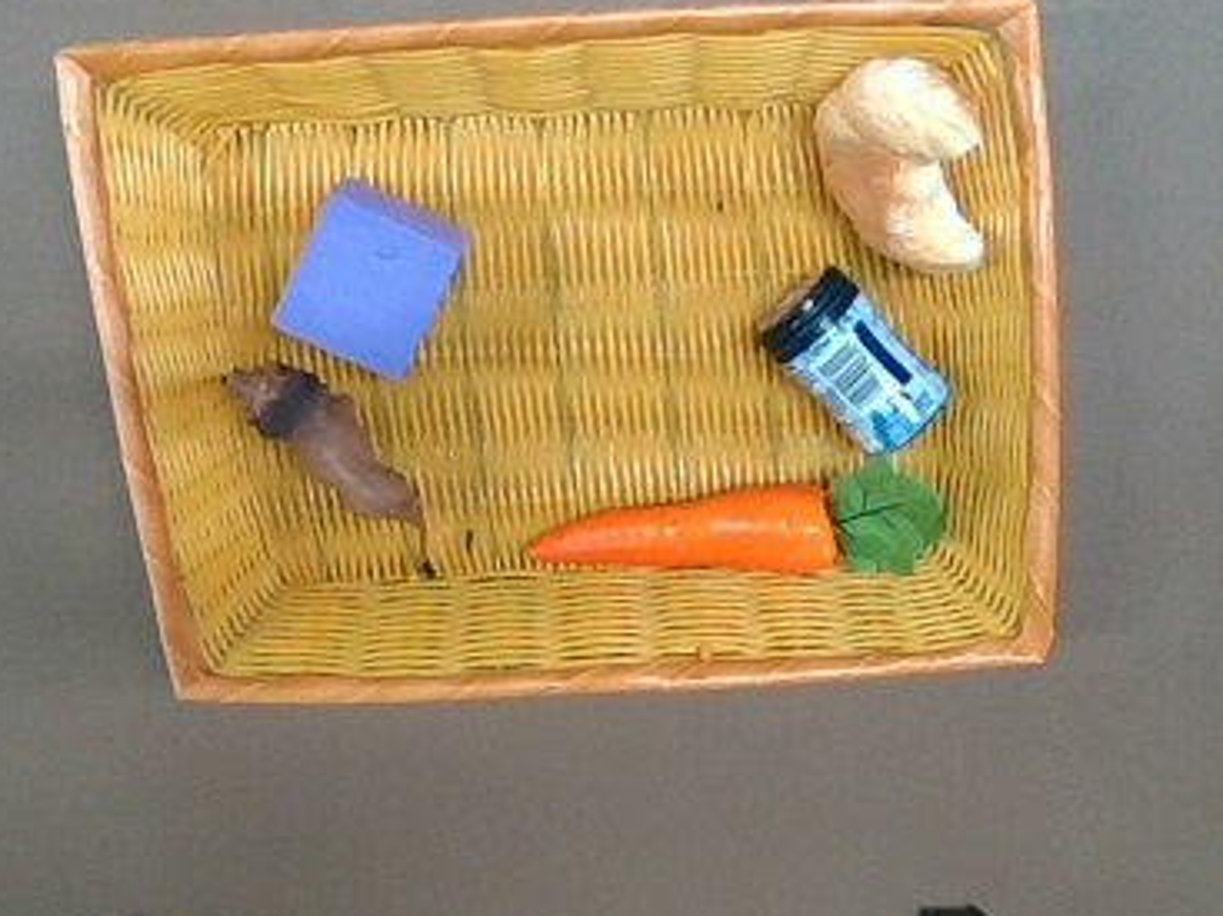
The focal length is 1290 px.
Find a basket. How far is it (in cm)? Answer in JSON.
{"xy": [624, 158], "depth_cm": 57.1}
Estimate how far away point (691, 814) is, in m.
0.646
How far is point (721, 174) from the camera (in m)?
0.572
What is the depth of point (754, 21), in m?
0.504
